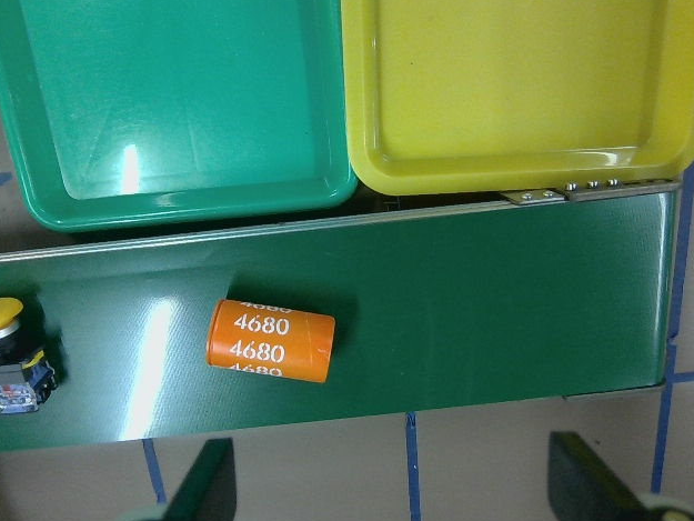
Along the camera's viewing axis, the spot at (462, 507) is 50.6 centimeters out.
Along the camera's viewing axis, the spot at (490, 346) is 37.6 centimeters out.
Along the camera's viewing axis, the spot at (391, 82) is 38.5 centimeters out.
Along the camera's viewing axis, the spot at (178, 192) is 40.7 centimeters out.
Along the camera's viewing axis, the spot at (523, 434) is 48.2 centimeters out.
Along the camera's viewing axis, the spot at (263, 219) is 40.3 centimeters out.
